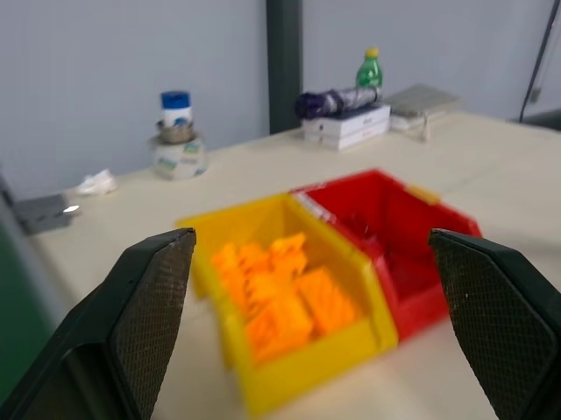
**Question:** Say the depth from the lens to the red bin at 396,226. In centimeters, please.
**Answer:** It's roughly 38.0 centimeters from the lens.

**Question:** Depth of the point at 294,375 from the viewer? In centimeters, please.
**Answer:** 22.7 centimeters, roughly.

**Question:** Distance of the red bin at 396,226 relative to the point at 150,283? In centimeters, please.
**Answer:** It comes to 34.6 centimeters.

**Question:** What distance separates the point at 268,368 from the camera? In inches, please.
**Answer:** 8.7 inches, roughly.

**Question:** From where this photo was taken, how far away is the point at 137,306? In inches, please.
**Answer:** The depth is 2.5 inches.

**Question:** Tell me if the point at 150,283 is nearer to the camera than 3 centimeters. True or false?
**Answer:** false

